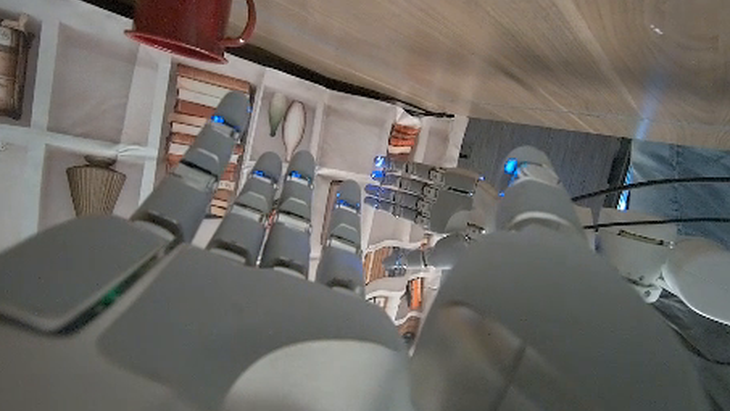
Prompt: Relative to point [630, 107], how far back does point [706, 332] sit, in millimetres?
Response: Just about 535 mm.

Prompt: If you stretched a string from point [240, 163] straight to point [706, 332], how long would it be, in millimetres?
Response: About 1304 mm, straight-line.

Prompt: How far is point [642, 15] from where the picture was taken, in millimetres?
Response: The camera is 254 mm from point [642, 15].

Prompt: Which is the far one, point [709, 157] or point [365, 8]?
Response: That's point [709, 157].

